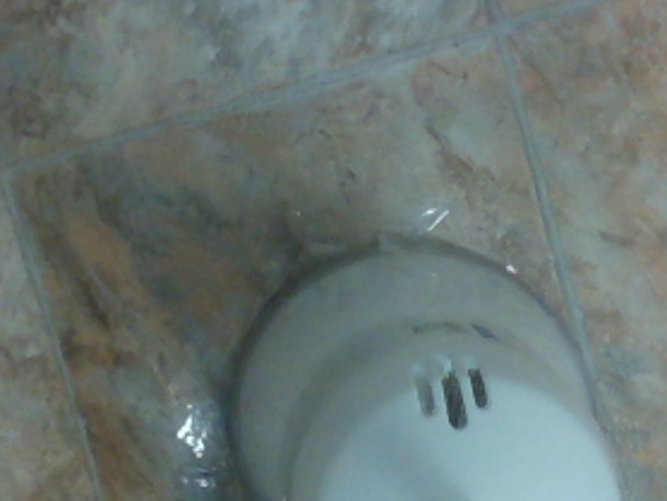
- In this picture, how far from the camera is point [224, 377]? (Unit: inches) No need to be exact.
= 22
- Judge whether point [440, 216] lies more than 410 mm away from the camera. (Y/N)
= Y
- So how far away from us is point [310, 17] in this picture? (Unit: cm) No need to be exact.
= 56
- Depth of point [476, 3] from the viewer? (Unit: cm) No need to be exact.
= 56
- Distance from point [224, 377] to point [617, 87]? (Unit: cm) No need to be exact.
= 19
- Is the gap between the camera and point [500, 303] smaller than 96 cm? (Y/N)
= Y
